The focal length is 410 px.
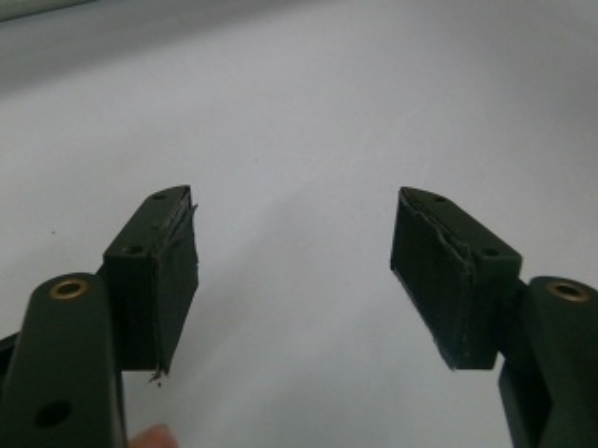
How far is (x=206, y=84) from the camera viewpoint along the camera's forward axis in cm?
18.7

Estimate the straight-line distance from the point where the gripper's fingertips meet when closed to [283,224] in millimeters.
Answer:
53

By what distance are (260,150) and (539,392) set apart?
5.37 inches

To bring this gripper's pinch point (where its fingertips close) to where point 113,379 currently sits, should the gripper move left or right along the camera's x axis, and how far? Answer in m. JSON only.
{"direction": "left", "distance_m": 0.021}

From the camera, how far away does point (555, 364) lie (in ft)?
0.20

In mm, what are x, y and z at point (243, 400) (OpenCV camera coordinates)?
(-17, 54, 124)

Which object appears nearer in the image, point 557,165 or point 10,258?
point 10,258

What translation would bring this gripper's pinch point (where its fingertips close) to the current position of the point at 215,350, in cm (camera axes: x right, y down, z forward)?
(-2.4, 4.5, 2.1)

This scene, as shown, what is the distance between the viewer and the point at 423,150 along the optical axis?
208 mm

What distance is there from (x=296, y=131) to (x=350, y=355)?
10.2 centimetres

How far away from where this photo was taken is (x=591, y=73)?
0.31 metres

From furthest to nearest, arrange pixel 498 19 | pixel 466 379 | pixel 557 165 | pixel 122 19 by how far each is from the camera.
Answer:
pixel 498 19 → pixel 557 165 → pixel 122 19 → pixel 466 379

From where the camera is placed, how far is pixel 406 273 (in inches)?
4.01

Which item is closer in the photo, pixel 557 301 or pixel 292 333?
pixel 557 301

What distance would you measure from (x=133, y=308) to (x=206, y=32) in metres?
0.18

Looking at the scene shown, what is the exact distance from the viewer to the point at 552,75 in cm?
28.7

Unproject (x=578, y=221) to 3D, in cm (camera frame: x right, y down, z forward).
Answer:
(14.2, -0.1, 21.6)

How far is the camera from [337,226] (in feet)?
0.55

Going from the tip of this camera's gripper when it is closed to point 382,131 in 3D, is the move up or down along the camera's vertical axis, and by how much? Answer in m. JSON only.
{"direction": "up", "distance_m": 0.042}

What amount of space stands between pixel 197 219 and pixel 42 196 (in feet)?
0.18

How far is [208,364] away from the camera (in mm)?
126

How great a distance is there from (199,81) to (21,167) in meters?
0.09

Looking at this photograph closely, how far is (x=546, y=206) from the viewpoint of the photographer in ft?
0.70

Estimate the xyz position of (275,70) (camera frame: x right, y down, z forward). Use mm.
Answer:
(-12, -79, 206)

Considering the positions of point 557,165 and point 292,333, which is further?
point 557,165

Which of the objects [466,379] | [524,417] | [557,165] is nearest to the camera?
[524,417]
